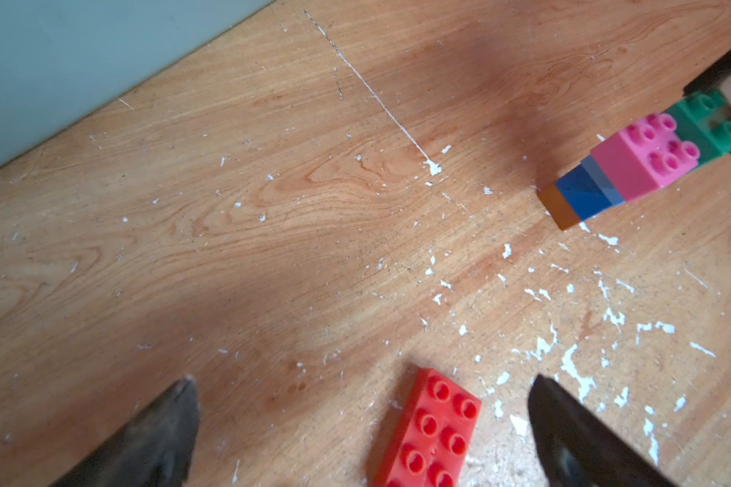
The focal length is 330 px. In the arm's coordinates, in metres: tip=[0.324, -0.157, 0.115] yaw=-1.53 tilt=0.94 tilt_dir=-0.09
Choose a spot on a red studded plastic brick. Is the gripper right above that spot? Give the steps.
Red studded plastic brick: at (415, 482)
Where the gripper would land: (328, 388)
Gap right in the picture: about 0.042 m
Gap up in the picture: about -0.038 m
Picture right, in the arm's axes = (cos(yaw), sin(yaw)) = (cos(-1.53), sin(-1.53)) = (0.041, -0.999)
Picture up, in the arm's axes = (-sin(yaw), cos(yaw)) = (0.999, 0.041)
Move = gap right * picture right + gap up * picture up = 0.042 * (0.041, -0.999) + (-0.038) * (0.999, 0.041) = (-0.036, -0.044) m
Target = tip + move = (0.324, -0.157) + (-0.036, -0.044) = (0.288, -0.201) m
Distance to move = sqrt((-0.036)^2 + (-0.044)^2) = 0.057 m
Lined up (within 0.02 m)? 0.057 >= 0.02, so no
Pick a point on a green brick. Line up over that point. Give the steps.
Green brick: at (709, 124)
Where the gripper would land: (328, 388)
Gap right in the picture: about 0.201 m
Gap up in the picture: about 0.124 m
Picture right, in the arm's axes = (cos(yaw), sin(yaw)) = (cos(-1.53), sin(-1.53)) = (0.041, -0.999)
Picture up, in the arm's axes = (-sin(yaw), cos(yaw)) = (0.999, 0.041)
Move = gap right * picture right + gap up * picture up = 0.201 * (0.041, -0.999) + 0.124 * (0.999, 0.041) = (0.132, -0.196) m
Target = tip + move = (0.324, -0.157) + (0.132, -0.196) = (0.456, -0.353) m
Distance to move = sqrt(0.132^2 + (-0.196)^2) = 0.236 m
Lined up to begin with (within 0.02 m)? 0.236 >= 0.02, so no
